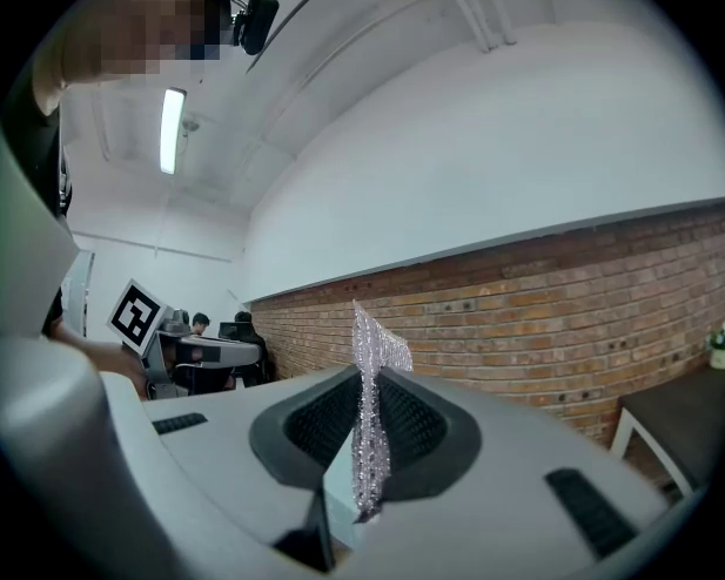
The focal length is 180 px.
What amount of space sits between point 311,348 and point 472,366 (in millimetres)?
1156

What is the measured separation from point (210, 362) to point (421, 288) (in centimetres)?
82.2

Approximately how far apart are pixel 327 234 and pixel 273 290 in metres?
0.920

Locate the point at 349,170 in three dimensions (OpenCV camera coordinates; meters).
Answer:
(-0.096, -0.830, 1.094)

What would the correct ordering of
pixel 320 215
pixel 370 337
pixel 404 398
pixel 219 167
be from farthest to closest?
pixel 219 167 → pixel 320 215 → pixel 370 337 → pixel 404 398

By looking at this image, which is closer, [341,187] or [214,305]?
[341,187]

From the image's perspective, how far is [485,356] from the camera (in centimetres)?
61.5

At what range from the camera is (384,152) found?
0.901 meters

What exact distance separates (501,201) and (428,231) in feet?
1.019

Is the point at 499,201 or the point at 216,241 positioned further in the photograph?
the point at 216,241

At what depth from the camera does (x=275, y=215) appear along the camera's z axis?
1937mm

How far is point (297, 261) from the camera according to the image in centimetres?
139.5

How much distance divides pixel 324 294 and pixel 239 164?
228.1 cm

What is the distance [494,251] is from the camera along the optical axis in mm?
628

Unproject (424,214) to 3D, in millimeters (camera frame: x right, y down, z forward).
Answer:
(271, -331, 712)

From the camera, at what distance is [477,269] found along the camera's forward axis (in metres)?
0.671

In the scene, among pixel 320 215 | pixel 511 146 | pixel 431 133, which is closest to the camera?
pixel 511 146

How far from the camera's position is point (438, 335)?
0.759 meters

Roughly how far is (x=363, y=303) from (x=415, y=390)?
1000mm

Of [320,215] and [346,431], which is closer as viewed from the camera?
[346,431]

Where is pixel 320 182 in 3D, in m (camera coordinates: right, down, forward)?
(-0.362, -0.899, 1.335)

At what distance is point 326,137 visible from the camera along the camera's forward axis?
4.674 ft

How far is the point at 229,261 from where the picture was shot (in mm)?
2623
